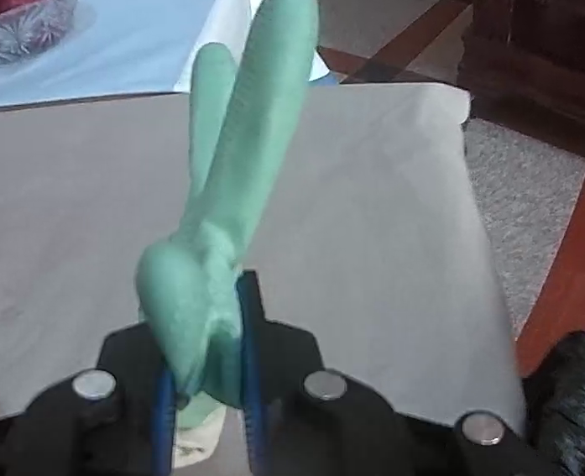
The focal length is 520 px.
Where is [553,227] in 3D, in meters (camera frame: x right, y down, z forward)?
(0.553, -0.005, 0.987)

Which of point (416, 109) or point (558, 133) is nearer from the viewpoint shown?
point (416, 109)

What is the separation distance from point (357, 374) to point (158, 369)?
21.4 centimetres

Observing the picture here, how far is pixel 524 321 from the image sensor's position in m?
0.853

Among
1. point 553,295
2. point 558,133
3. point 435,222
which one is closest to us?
point 435,222

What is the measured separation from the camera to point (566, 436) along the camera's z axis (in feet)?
0.690

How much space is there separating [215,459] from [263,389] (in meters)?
0.199

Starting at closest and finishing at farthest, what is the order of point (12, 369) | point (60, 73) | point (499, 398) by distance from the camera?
point (499, 398) < point (12, 369) < point (60, 73)

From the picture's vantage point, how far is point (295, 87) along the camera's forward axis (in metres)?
0.115

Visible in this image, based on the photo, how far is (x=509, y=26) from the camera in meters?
1.047

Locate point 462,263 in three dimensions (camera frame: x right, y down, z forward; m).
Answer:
(0.112, 0.019, 0.327)

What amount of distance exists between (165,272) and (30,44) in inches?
26.03

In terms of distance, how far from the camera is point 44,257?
1.180 feet

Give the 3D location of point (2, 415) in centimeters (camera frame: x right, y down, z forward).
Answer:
(-17.2, 11.7, 27.0)

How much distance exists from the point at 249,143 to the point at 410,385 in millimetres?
204

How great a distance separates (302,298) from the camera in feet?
1.055

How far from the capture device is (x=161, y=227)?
1.226 ft

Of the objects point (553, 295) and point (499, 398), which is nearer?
point (499, 398)

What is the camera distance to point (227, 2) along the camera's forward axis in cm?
69.7

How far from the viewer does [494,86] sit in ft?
3.818

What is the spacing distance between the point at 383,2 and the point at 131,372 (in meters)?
1.993

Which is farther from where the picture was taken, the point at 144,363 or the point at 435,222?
the point at 435,222

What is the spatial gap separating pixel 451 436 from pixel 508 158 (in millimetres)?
1195
